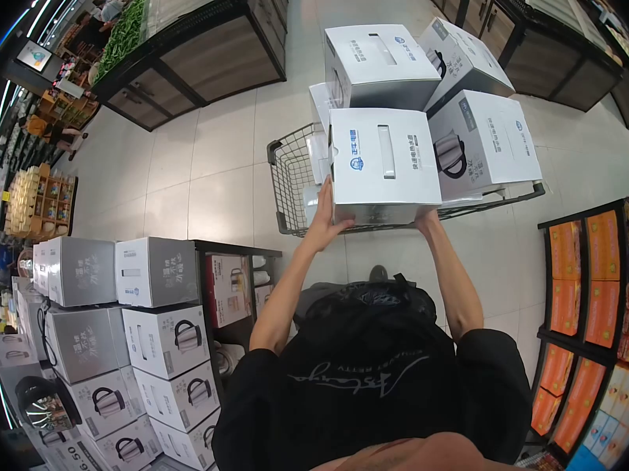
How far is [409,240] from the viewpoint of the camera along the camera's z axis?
127.8 cm

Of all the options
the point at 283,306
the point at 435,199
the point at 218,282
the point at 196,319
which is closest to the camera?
the point at 435,199

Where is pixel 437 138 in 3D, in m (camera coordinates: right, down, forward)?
(0.275, -0.218, 0.461)

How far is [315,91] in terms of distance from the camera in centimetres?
57.3

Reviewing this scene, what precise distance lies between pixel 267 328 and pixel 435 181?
1.313 ft

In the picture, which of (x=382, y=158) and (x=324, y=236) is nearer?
(x=382, y=158)

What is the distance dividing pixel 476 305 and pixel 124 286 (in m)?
0.88

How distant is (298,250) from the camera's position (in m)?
0.50

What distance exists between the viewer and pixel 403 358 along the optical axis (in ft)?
0.92

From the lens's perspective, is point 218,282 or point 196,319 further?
point 218,282

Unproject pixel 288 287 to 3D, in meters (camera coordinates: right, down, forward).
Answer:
(-0.051, 0.103, 0.471)

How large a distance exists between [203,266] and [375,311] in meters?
0.59

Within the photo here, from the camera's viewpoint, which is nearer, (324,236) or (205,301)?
(324,236)

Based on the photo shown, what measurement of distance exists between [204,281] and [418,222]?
0.68 m

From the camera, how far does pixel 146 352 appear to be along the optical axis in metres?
0.50

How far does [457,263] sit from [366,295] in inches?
7.95

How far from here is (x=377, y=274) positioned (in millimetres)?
1411

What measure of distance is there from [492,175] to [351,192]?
25.7 cm

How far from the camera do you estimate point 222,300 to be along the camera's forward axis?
33.58 inches

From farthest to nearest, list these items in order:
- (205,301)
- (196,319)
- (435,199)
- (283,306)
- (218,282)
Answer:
(218,282), (205,301), (196,319), (283,306), (435,199)

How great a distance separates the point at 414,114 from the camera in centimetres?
38.6

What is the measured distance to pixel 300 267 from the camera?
0.48 metres

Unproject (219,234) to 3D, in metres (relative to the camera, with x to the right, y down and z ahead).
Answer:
(-0.715, -0.006, 1.725)
